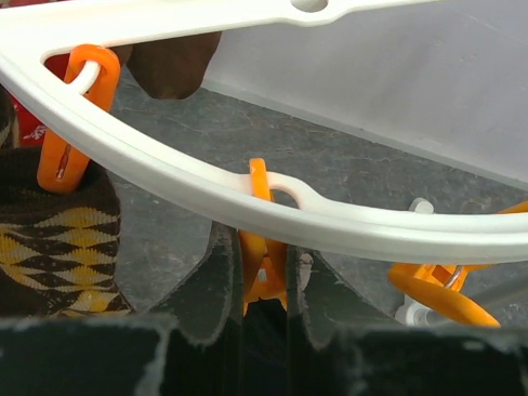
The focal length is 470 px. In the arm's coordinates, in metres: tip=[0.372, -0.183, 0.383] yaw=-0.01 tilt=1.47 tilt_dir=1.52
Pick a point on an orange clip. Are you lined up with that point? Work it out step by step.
Orange clip: at (263, 250)
Going straight down, the gripper lands at: (106, 389)
Gap right in the picture ≈ -0.013 m (as if seen from straight overhead; perspective puts the point's pixel right of the landing spot)
Gap up in the picture ≈ -0.020 m (as if seen from straight overhead; perspective puts the point's pixel above the landing spot)
Picture right, in the arm's axes = (cos(yaw), sin(yaw)) = (cos(-0.01), sin(-0.01)) = (1.000, -0.010)
Picture up, in the arm's axes = (-sin(yaw), cos(yaw)) = (0.010, 1.000)
Move = gap right × picture right + gap up × picture up = -0.013 × (1.000, -0.010) + (-0.020) × (0.010, 1.000) = (-0.013, -0.020) m
Goal = tip + move = (0.372, -0.183) + (-0.013, -0.020) = (0.359, -0.203) m
Length of the move = √((-0.013)² + (-0.020)²) = 0.024 m
Lined up (within 0.02 m)? 0.024 ≥ 0.02, so no
